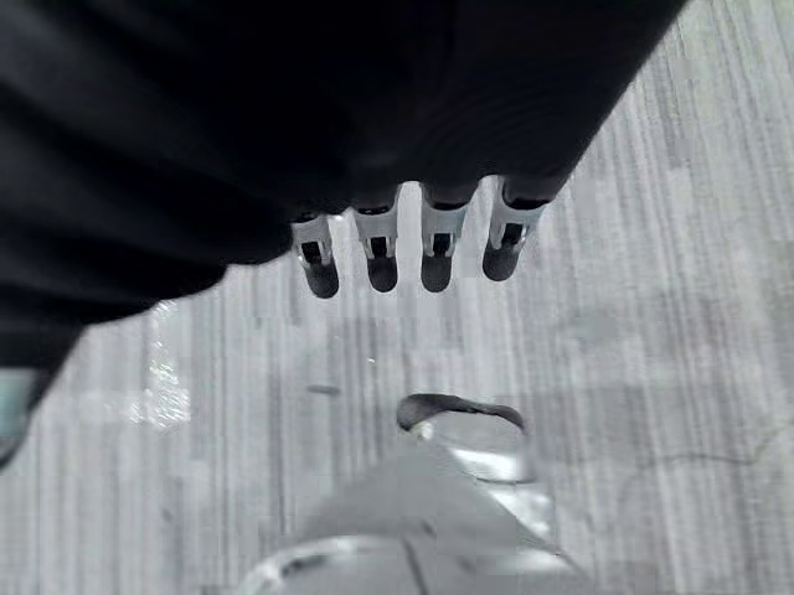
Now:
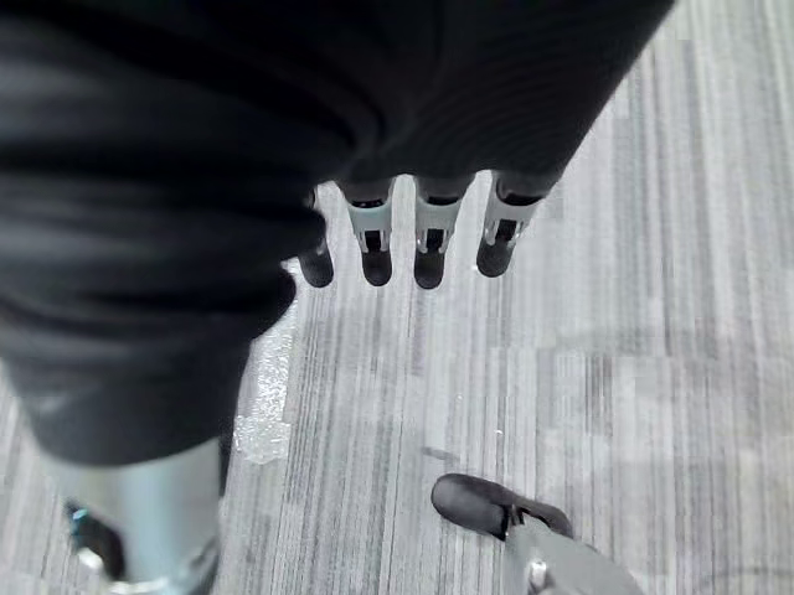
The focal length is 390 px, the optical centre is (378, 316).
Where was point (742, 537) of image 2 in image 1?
[579, 414]
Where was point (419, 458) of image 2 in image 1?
[308, 396]
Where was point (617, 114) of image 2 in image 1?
hidden
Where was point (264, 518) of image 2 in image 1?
[180, 477]
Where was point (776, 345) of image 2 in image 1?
[593, 246]
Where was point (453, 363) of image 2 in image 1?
[327, 308]
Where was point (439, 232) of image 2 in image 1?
on the gripper
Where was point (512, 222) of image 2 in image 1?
on the gripper
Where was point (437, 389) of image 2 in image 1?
[316, 333]
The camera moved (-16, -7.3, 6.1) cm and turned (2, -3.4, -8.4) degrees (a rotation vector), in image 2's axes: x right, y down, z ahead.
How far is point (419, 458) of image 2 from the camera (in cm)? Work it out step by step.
Match in image 1: (308, 396)
Lens distortion: small
With the camera's turn undone = (308, 396) rotated by (-2, 3.4, 8.4) degrees = (319, 400)
Parallax in x = 319 − 419 = -100 px
Pixels from centre = 319 − 378 = -59 px
Depth = (focal length × move right − pixels from centre × move ahead) / parallax = (390 × (-16) − (-59) × 6.1) / (-100) = (-6240 − (-359.9)) / (-100) = -5880.1 / (-100) = 58.8 cm
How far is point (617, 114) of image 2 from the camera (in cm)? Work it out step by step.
Match in image 1: hidden, so can't triangulate
Depth by eye ≈ 62.2 cm
